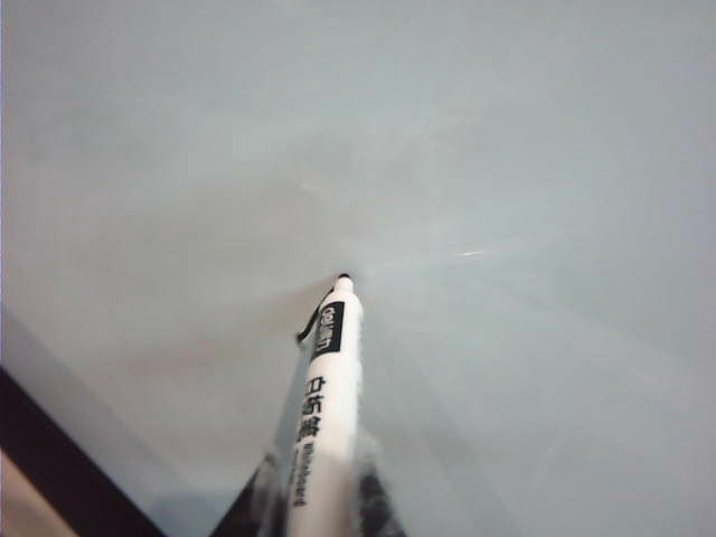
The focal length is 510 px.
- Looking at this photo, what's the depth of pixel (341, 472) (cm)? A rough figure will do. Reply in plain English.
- Looks like 10 cm.
